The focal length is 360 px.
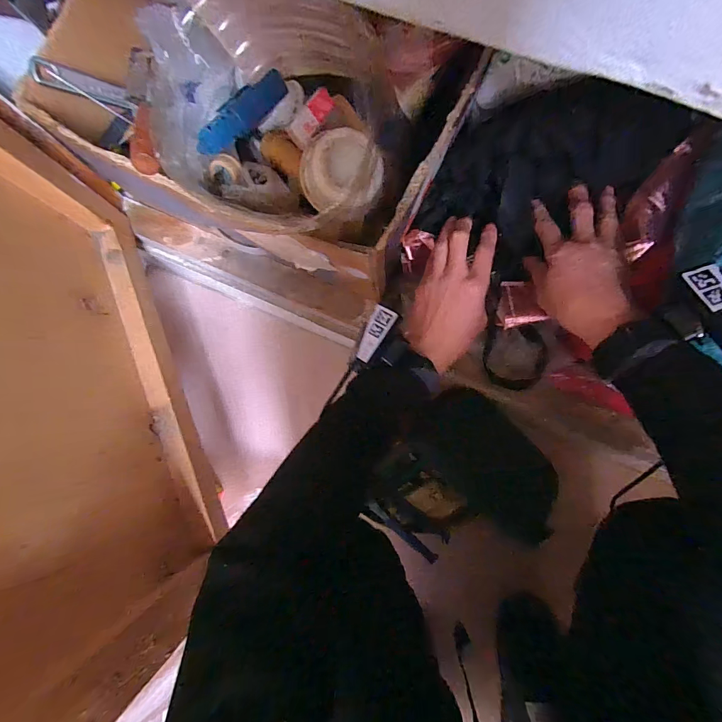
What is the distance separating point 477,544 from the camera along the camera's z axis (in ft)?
2.091

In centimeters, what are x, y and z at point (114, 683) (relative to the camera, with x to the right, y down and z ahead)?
(-18.5, 24.1, 27.2)

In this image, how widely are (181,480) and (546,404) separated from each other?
547 mm

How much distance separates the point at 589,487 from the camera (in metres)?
0.548

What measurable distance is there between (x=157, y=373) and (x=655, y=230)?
633 mm

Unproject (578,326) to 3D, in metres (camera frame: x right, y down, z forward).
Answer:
(0.203, -0.032, 0.338)

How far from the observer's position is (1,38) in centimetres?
39.4

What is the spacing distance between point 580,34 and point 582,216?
0.295 metres

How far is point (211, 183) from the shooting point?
455 mm

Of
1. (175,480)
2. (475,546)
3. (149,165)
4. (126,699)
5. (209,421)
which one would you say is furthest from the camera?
(209,421)

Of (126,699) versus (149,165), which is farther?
(149,165)

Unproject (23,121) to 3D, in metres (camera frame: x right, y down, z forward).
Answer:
(-0.384, -0.273, 0.413)

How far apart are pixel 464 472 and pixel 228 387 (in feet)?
1.596

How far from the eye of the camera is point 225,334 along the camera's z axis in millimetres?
727

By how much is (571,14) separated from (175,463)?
0.552 meters

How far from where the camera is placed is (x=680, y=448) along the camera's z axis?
33.9 centimetres

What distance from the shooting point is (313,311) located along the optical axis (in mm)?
597

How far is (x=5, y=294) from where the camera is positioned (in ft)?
1.228

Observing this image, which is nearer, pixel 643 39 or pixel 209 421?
pixel 643 39

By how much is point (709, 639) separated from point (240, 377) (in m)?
0.728

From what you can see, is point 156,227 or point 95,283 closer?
point 95,283

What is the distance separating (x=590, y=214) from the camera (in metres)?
0.376

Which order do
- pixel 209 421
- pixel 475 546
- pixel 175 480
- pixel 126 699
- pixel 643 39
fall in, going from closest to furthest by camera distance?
1. pixel 643 39
2. pixel 126 699
3. pixel 175 480
4. pixel 475 546
5. pixel 209 421
